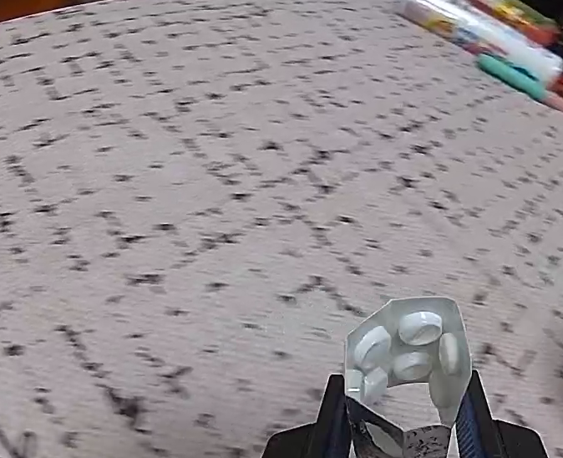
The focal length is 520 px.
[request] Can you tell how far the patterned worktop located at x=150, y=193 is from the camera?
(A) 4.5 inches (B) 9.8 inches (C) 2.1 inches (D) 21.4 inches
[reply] B
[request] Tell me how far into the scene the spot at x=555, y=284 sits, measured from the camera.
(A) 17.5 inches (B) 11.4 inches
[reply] B
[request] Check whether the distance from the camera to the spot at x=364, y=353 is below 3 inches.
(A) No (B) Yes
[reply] A
